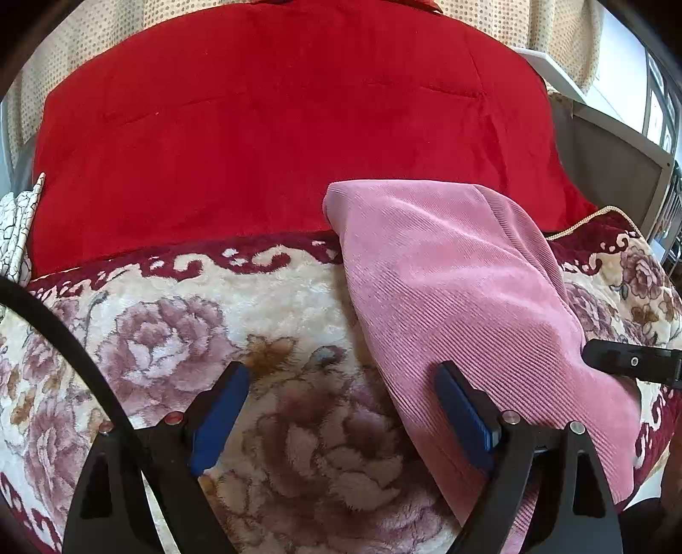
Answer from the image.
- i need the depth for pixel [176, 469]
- Roughly 46 millimetres.
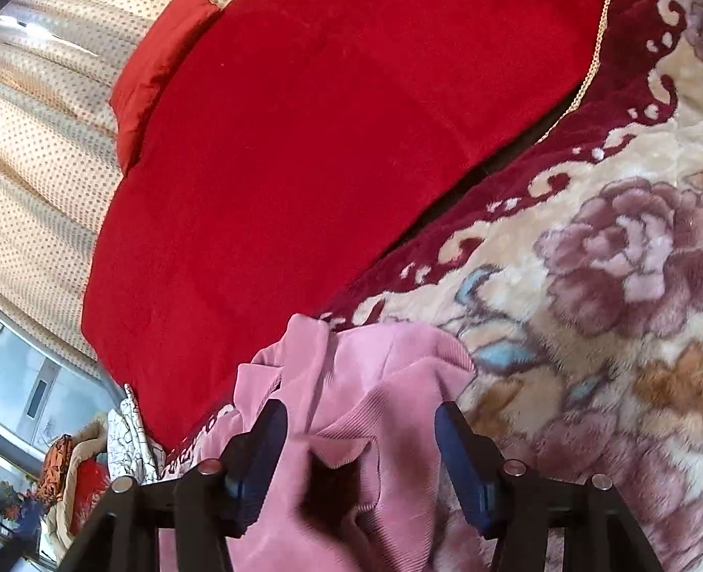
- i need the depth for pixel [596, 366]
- Roughly 122 millimetres.
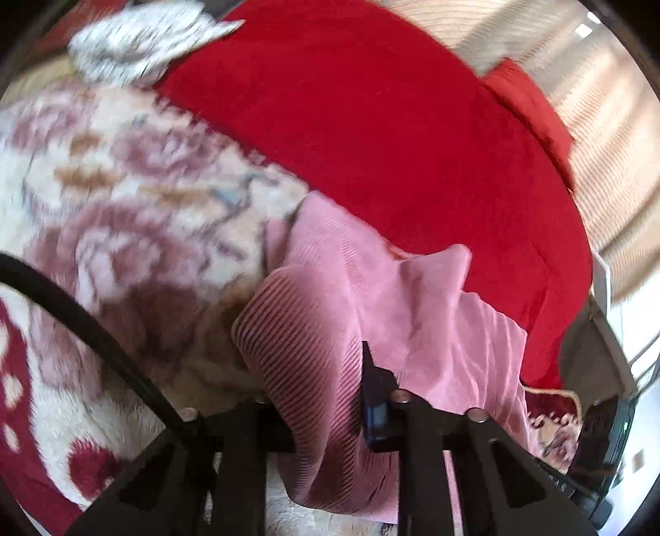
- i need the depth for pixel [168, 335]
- Roughly 94 millimetres.
